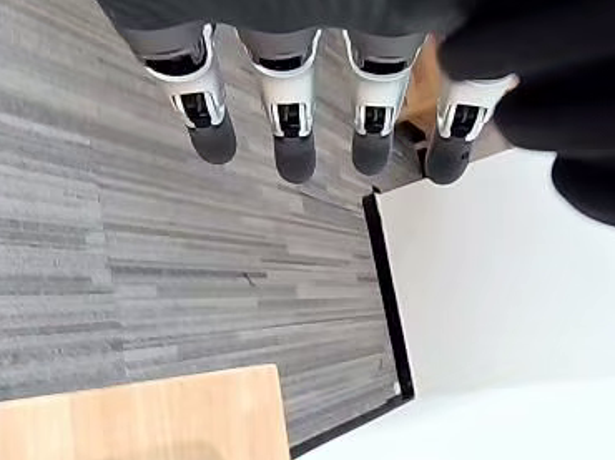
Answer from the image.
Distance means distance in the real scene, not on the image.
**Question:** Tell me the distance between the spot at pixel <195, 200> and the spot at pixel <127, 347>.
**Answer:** About 12.2 inches, straight-line.

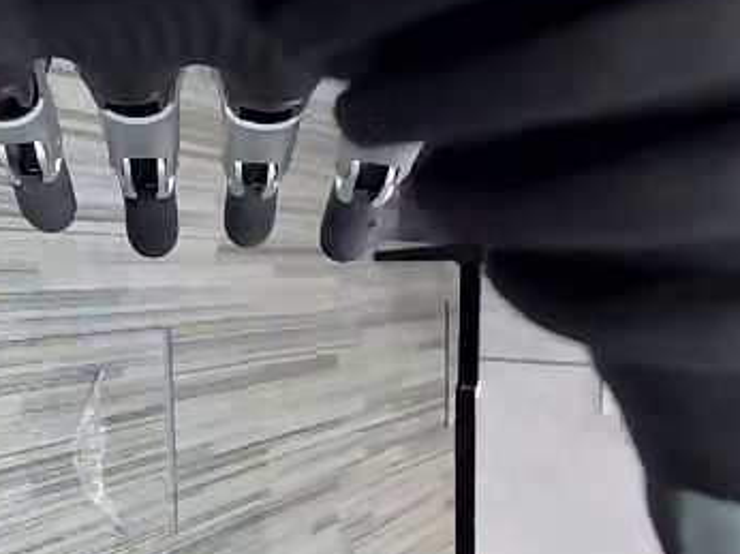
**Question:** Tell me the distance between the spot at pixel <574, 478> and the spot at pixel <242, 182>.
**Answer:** About 61.2 inches, straight-line.

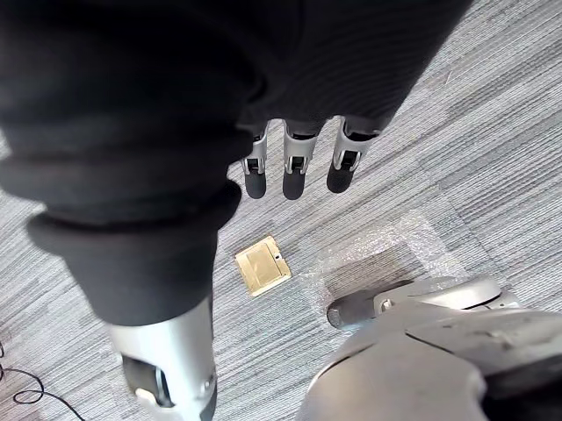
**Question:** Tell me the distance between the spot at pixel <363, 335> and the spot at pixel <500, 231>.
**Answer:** About 21.7 inches, straight-line.

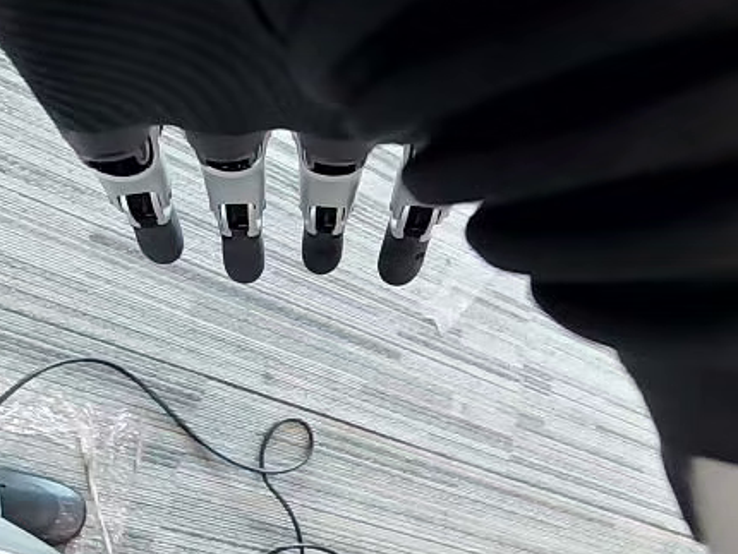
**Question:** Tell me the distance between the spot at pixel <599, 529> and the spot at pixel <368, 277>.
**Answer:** About 22.3 inches, straight-line.

